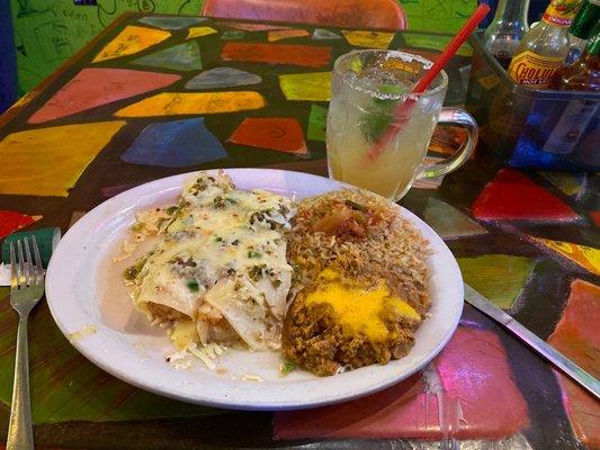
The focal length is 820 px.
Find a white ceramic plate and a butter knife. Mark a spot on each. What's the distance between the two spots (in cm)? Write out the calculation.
White ceramic plate: at (148, 344), depth ≈ 55.6 cm
Butter knife: at (534, 341), depth ≈ 58.8 cm
Difference in the image plane ≈ 27.2 cm
Depth difference = 58.8 − 55.6 = 3.2 cm
Distance = √(difference in the image plane² + depth difference²) = √(27.2² + 3.2²) = 27.4 cm
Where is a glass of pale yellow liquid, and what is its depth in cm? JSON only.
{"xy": [381, 115], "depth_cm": 69.2}
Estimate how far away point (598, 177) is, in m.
0.813
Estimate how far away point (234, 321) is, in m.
0.561
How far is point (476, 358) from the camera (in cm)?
58.0
